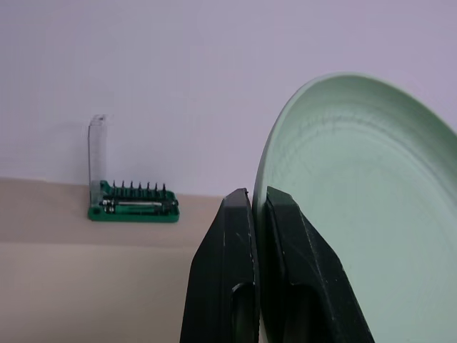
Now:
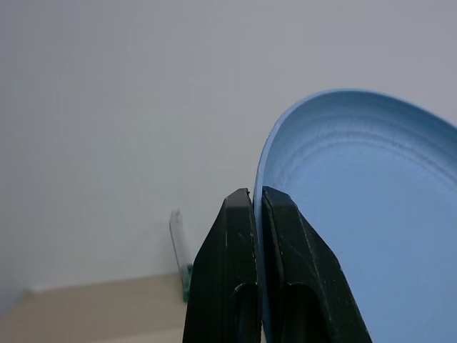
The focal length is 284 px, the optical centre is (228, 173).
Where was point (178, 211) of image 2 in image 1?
[102, 116]
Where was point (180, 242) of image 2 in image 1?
[97, 152]
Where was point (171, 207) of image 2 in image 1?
[95, 110]
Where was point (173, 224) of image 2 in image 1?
[94, 128]
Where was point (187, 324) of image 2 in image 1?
on the gripper
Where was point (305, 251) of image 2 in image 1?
on the gripper
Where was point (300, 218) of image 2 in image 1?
on the gripper
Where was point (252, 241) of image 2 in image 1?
on the gripper
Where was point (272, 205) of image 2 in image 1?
on the gripper
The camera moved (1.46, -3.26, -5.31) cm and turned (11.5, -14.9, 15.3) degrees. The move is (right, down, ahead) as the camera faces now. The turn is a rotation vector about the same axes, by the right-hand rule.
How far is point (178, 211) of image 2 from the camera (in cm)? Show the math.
Match in image 1: (102, 116)
Lens distortion: small
With the camera's turn undone = (102, 116) rotated by (-11.5, 14.9, -15.3) degrees = (181, 198)
Parallax in y = 198 - 211 = -13 px
Pixels from centre = 198 - 173 = 25 px
Depth = (focal length · move down - pixels from centre · move ahead) / parallax = (284 · (-3.26) - 25 · (-5.31)) / (-13) = (-925.84 - (-132.75)) / (-13) = -793.09 / (-13) = 61.0 cm
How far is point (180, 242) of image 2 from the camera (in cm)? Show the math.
Match in image 1: (97, 152)
Lens distortion: small
With the camera's turn undone = (97, 152) rotated by (-11.5, 14.9, -15.3) degrees = (183, 232)
Parallax in y = 232 - 242 = -10 px
Pixels from centre = 232 - 173 = 59 px
Depth = (focal length · move down - pixels from centre · move ahead) / parallax = (284 · (-3.26) - 59 · (-5.31)) / (-10) = (-925.84 - (-313.29)) / (-10) = -612.55 / (-10) = 61.3 cm
